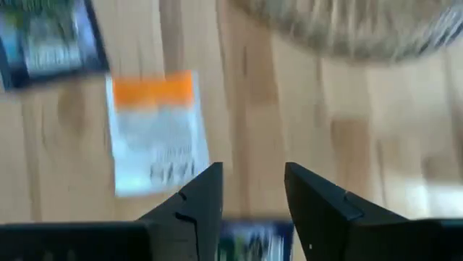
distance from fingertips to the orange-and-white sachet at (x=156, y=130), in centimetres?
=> 8.9 cm
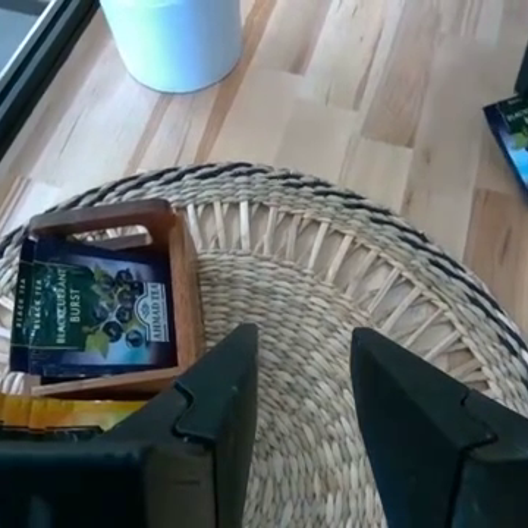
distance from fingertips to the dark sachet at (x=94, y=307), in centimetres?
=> 15.3 cm
